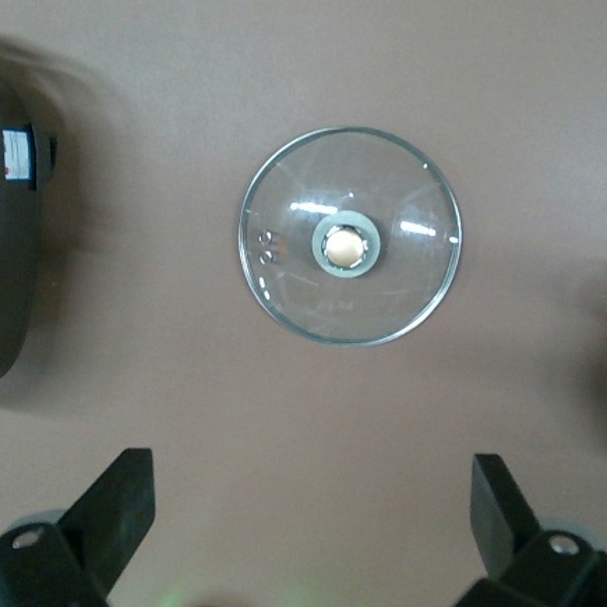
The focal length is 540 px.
What would you say the width of the lid located at (350,229) is? Measure in cm. Reply in plain English.
Answer:
That'd be about 24.3 centimeters.
